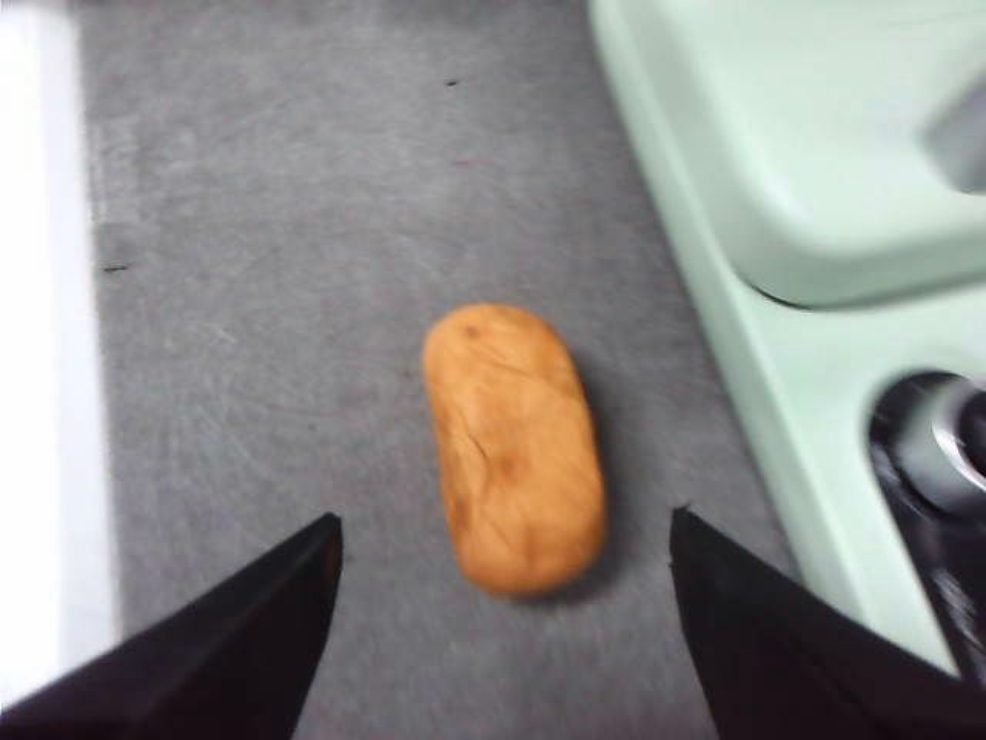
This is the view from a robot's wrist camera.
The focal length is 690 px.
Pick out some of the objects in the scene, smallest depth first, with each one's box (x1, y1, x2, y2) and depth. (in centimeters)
1. light green plastic tray: [590, 0, 986, 672], 19.3 cm
2. orange bread loaf: [424, 304, 605, 595], 19.8 cm

